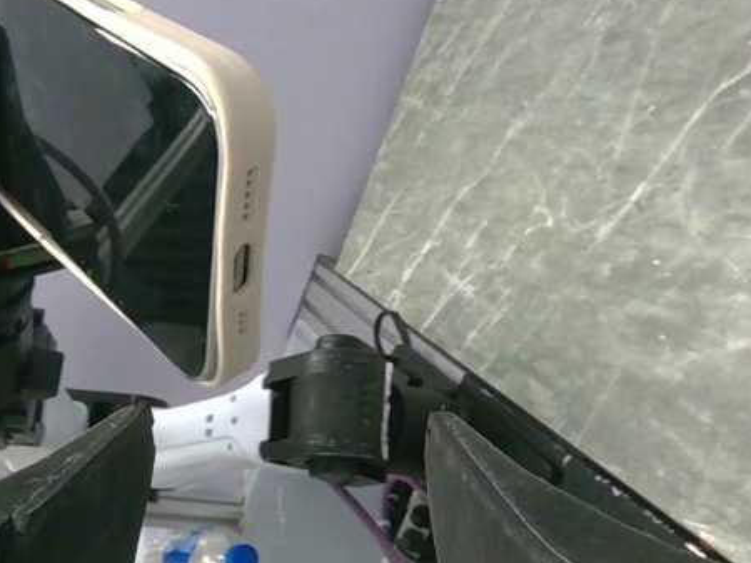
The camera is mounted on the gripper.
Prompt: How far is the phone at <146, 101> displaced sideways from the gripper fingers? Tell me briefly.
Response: That's 2.7 centimetres left.

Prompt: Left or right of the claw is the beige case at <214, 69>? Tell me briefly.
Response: Left.

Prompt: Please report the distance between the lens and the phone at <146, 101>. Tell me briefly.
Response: The camera is 14.2 centimetres from the phone at <146, 101>.

